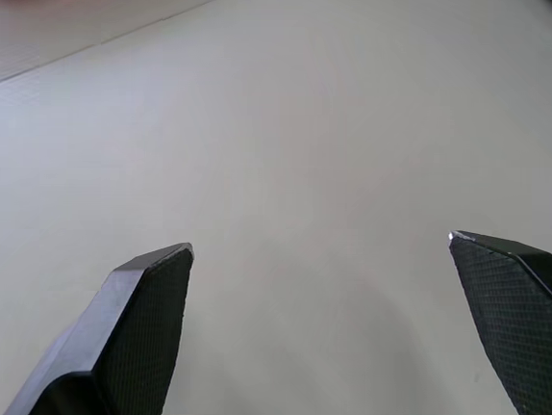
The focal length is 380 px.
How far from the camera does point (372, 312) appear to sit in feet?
0.458

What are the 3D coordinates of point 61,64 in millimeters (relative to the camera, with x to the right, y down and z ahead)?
(-118, -78, 210)

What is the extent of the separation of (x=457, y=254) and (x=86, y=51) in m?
0.221

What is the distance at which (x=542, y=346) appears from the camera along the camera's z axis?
63 mm

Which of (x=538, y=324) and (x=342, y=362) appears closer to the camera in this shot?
(x=538, y=324)

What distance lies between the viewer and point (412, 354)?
0.425 ft

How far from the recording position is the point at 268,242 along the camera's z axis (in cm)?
15.2

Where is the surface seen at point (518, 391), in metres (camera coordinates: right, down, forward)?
(0.047, 0.035, 0.070)

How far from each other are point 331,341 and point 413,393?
31 mm

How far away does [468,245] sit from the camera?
88 millimetres

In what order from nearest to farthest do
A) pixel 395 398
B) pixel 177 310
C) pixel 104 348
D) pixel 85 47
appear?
pixel 104 348 → pixel 177 310 → pixel 395 398 → pixel 85 47

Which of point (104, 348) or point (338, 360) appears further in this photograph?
point (338, 360)

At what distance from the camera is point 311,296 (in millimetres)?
143

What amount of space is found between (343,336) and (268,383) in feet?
0.104

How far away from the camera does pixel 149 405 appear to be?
70 millimetres

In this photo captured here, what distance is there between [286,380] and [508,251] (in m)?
0.082

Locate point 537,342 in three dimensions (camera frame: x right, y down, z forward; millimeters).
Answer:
(47, 24, 66)

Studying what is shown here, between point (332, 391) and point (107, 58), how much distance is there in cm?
20.6

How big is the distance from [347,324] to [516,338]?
0.072 meters

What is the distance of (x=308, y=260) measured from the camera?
0.150 meters

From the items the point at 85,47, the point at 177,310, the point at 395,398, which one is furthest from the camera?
the point at 85,47

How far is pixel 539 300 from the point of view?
66 mm

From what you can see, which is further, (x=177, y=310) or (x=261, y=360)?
(x=261, y=360)
